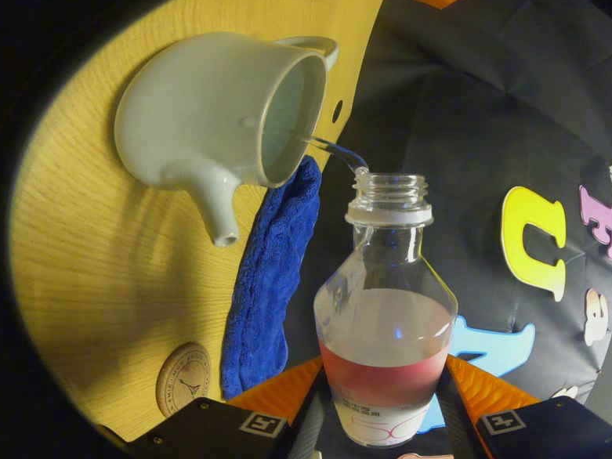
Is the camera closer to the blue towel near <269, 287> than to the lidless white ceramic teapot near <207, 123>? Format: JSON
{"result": false}
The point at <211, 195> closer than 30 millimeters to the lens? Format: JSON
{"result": false}
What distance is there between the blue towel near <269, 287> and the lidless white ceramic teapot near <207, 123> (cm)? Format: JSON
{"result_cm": 23.4}
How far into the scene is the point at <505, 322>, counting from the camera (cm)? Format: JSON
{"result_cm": 42.3}
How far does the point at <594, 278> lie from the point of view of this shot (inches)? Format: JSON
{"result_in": 17.1}
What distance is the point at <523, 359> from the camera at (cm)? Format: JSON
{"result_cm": 38.6}
